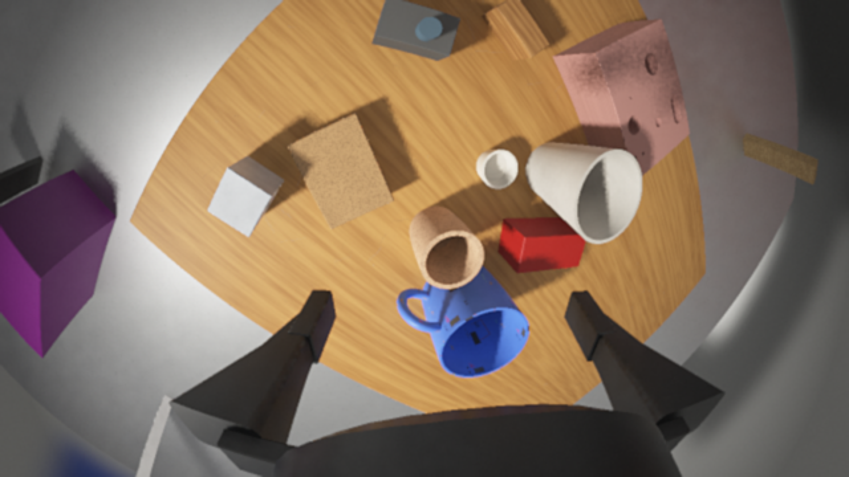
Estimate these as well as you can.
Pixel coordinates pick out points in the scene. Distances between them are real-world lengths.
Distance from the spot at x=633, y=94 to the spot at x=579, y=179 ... 12.3 cm
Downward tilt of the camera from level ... 62 degrees
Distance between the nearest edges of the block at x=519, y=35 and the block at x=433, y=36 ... 3.6 cm
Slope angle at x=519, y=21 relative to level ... 1 degree
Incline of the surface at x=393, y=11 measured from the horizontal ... 0 degrees
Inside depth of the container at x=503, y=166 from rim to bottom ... 1.5 cm
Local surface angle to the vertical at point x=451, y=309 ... 1 degree
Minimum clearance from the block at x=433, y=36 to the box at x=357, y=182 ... 6.3 cm
